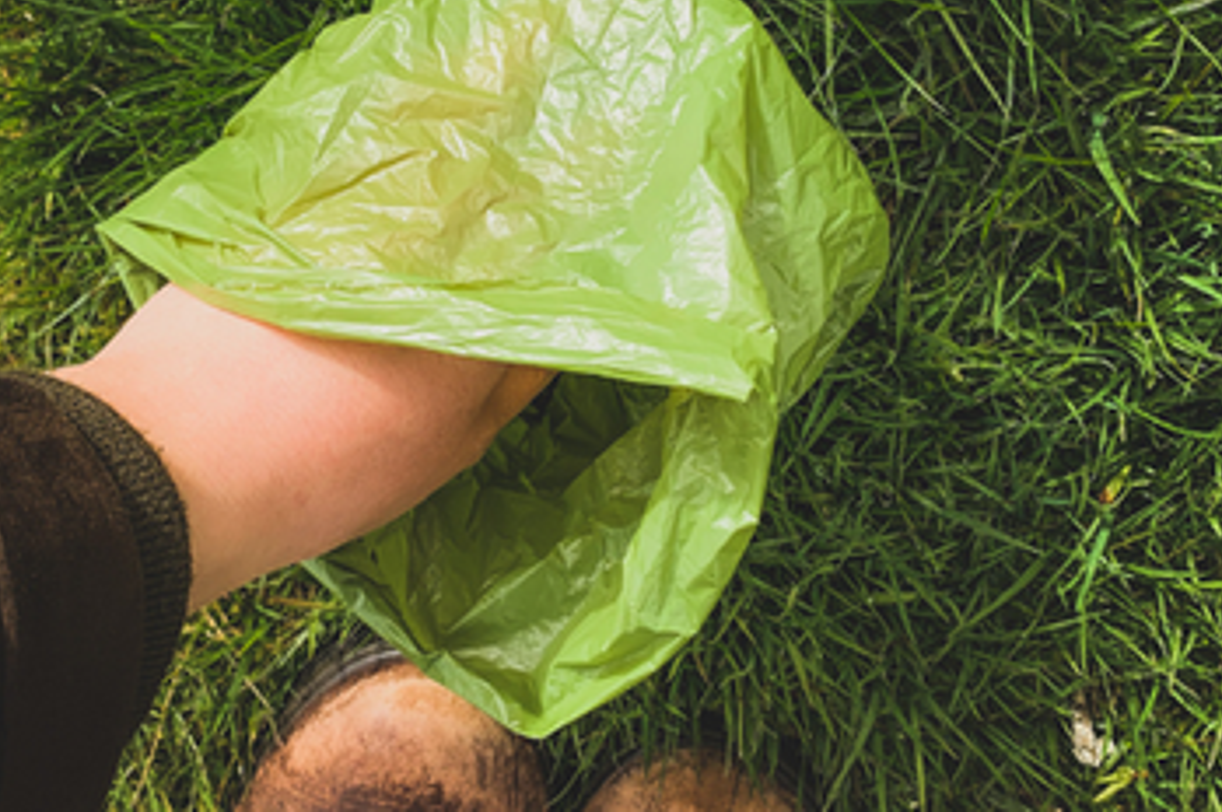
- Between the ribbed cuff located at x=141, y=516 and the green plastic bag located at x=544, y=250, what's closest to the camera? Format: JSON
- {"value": "ribbed cuff"}
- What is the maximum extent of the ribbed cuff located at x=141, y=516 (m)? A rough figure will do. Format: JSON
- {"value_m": 0.08}
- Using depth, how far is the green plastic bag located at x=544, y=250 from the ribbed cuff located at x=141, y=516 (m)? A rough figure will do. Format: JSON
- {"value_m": 0.16}
